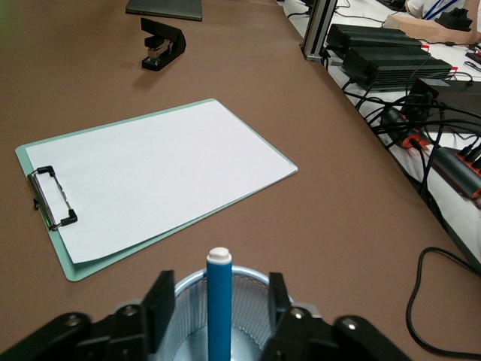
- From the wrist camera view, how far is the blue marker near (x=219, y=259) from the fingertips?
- 1.6 centimeters
